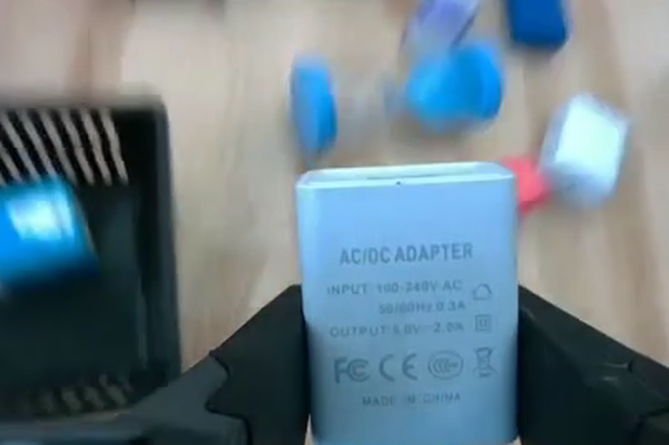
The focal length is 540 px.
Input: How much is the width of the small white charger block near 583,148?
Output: roughly 4.1 cm
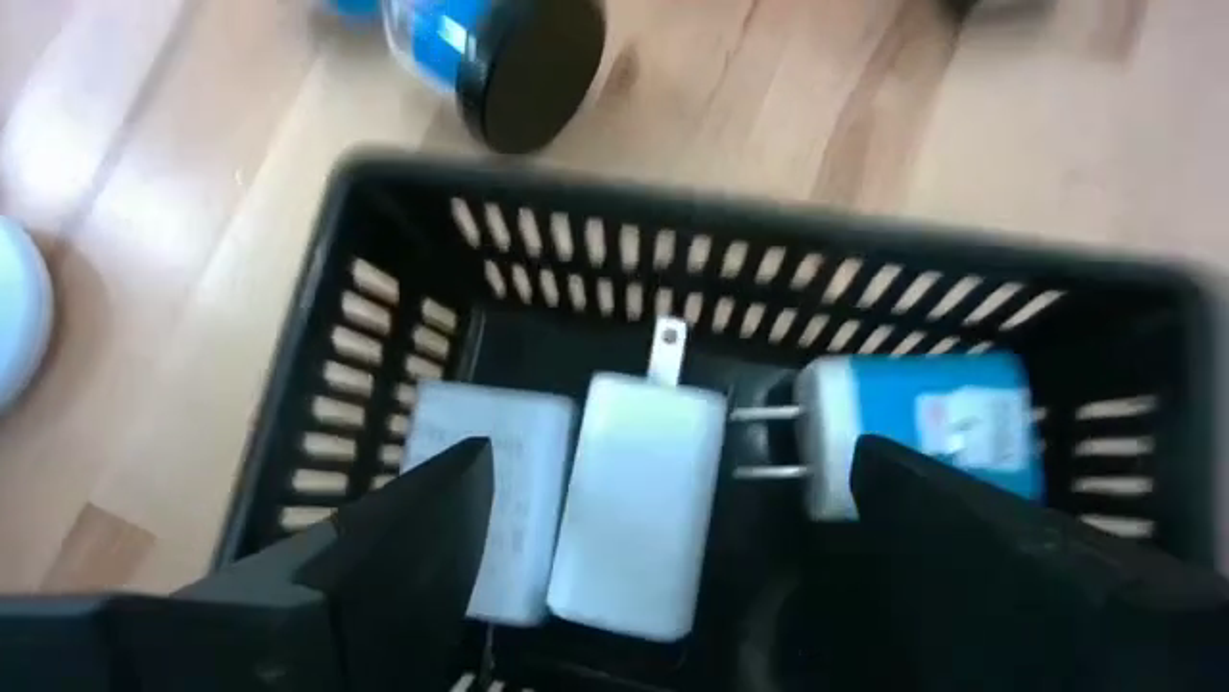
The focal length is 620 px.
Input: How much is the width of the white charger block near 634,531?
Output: roughly 2.6 cm
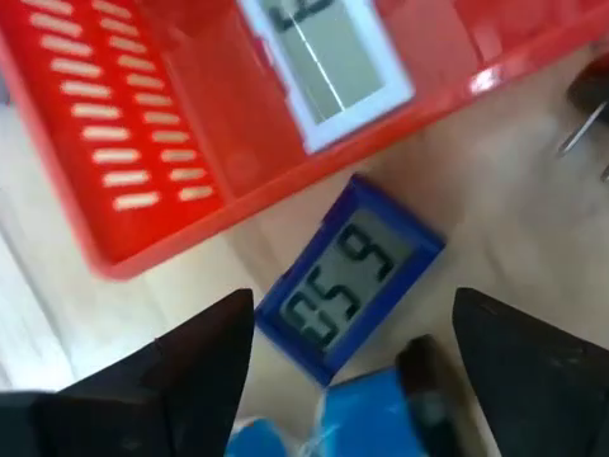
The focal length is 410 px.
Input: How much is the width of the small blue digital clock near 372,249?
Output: roughly 3.3 cm
